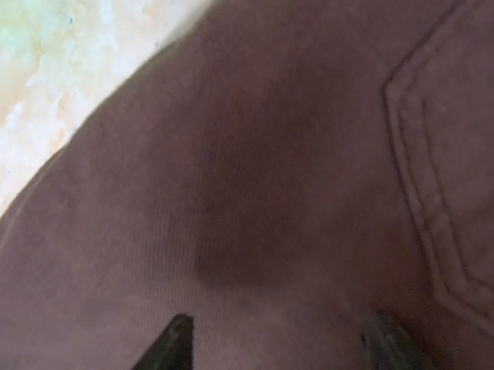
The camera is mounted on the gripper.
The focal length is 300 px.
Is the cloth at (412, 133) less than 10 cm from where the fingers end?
yes
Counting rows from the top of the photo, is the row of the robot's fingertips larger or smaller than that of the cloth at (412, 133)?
larger
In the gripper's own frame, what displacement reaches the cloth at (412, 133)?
4.3 cm right / 5.5 cm up / 2.9 cm forward
